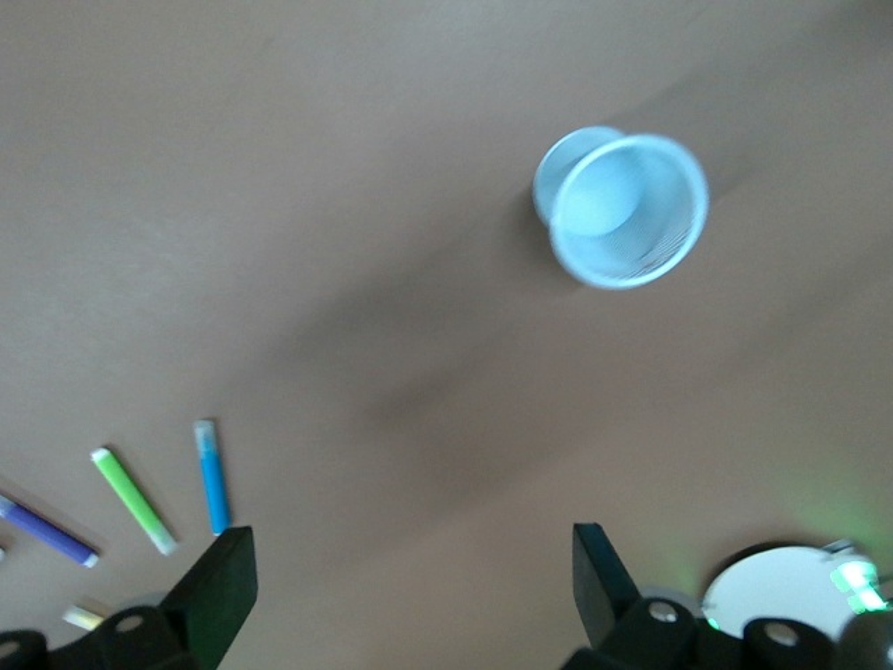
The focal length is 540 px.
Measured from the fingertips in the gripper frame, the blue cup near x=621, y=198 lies fourteen centimetres right, thirteen centimetres up and twenty-five centimetres forward.
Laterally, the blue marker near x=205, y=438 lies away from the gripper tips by twenty-one centimetres left.
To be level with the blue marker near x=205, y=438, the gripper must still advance thirty-three centimetres.
